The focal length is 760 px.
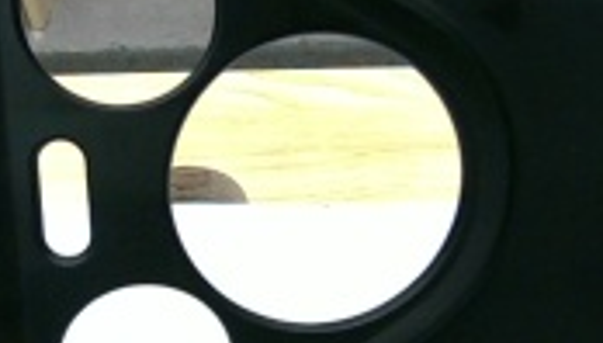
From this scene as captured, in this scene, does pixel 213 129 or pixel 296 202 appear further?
pixel 213 129

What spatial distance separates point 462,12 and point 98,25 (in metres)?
1.474

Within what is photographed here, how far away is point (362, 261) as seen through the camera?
230 mm

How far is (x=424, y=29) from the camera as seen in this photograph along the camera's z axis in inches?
2.85

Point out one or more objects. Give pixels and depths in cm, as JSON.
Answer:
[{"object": "black phone case", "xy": [337, 258], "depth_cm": 23.1}]

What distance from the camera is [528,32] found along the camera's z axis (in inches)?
2.88

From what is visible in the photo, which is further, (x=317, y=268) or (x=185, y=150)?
(x=185, y=150)

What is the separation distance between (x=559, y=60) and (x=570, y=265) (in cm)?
2.2

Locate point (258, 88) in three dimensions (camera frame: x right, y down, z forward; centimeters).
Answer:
(-1.9, -3.6, 32.1)

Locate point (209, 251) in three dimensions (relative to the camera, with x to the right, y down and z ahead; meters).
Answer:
(-0.029, 0.025, 0.234)

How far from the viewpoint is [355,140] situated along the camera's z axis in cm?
29.5

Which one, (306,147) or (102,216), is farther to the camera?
(306,147)

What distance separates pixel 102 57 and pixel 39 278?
54.06 inches

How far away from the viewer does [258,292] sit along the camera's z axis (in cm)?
22.2

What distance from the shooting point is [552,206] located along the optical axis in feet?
0.258

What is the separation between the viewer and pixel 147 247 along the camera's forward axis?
0.078 m

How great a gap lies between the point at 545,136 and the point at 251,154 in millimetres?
221

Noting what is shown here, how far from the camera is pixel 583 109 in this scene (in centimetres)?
7.6
